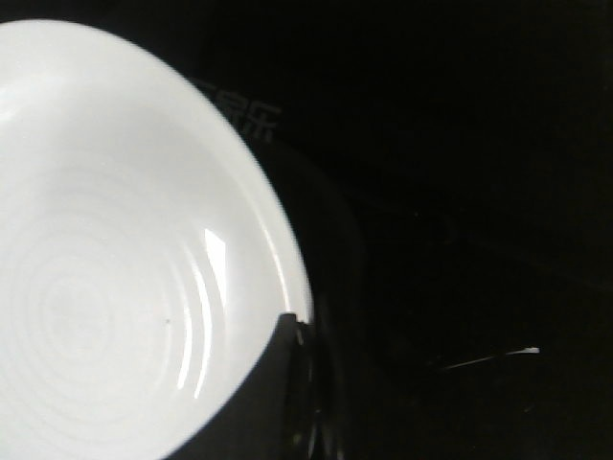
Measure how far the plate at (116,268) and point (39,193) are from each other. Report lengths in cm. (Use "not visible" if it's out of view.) 3.8 cm
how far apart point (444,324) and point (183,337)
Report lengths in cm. 9.6 cm
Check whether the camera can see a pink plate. no
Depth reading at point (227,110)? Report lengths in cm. 19.9 cm
